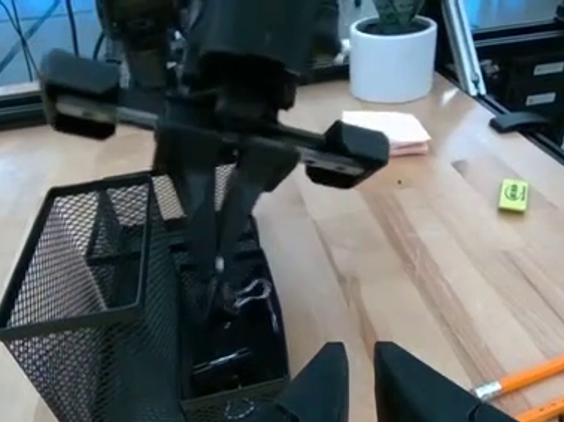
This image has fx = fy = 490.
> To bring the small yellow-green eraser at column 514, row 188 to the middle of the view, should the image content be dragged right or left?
Left
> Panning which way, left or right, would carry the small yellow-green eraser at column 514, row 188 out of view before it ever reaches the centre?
Left
